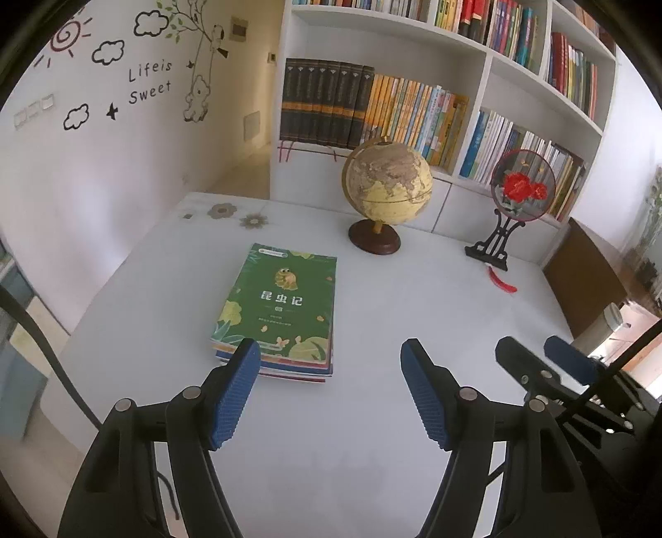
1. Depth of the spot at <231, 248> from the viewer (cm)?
Depth: 55.5 cm.
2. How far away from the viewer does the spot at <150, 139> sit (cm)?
About 119.7 cm.
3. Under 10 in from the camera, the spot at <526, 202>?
No
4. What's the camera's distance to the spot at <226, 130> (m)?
Around 2.154 m.
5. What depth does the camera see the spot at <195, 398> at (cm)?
7.3 cm, roughly.
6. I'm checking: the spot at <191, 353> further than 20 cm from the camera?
Yes
